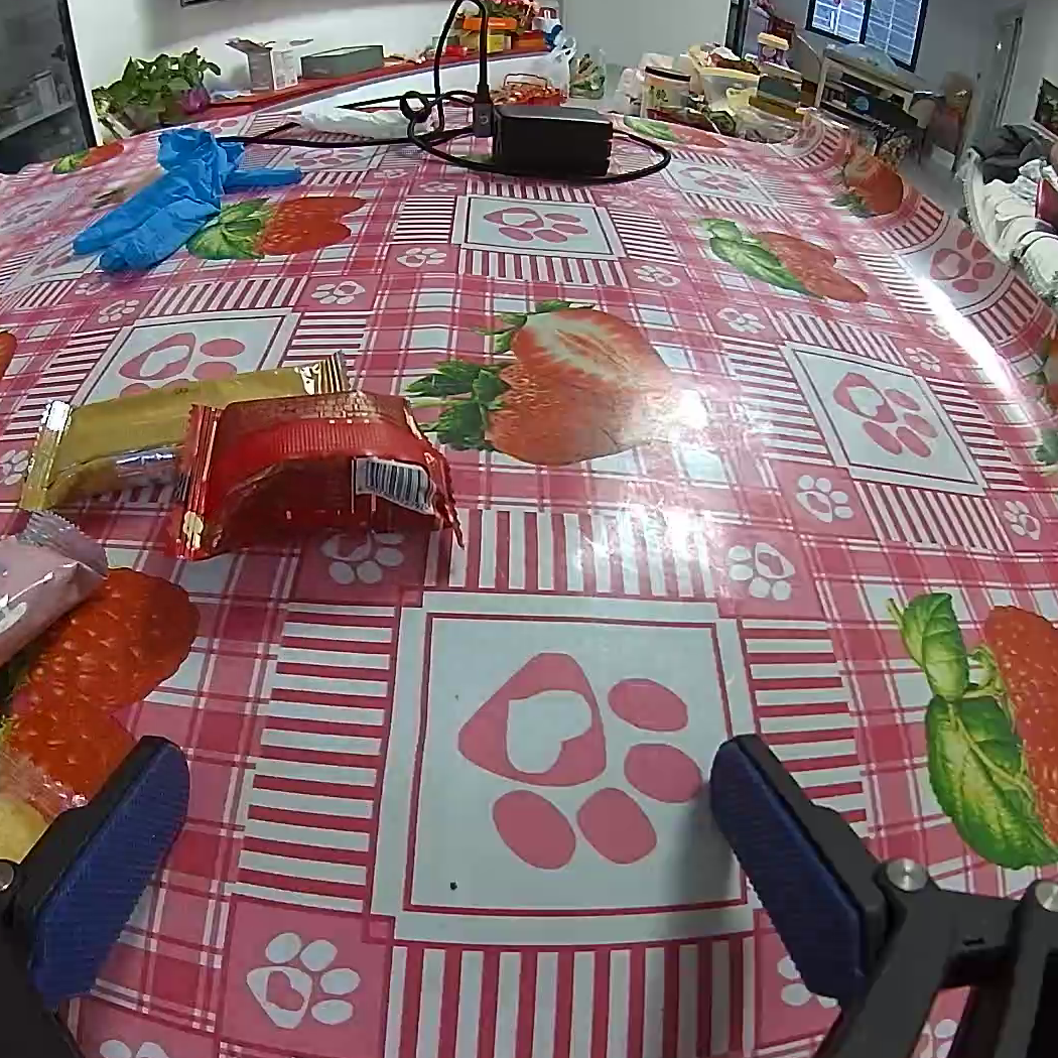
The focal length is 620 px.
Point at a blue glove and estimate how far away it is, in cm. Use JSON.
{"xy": [135, 237], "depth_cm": 23.2}
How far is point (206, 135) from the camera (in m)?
0.263
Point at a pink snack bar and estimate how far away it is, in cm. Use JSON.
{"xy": [11, 591], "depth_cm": 12.0}
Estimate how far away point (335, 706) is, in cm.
11.9
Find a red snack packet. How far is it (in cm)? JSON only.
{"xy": [269, 469], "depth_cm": 12.2}
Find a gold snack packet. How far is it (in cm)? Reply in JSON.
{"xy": [123, 441], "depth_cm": 14.6}
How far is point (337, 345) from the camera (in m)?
0.192
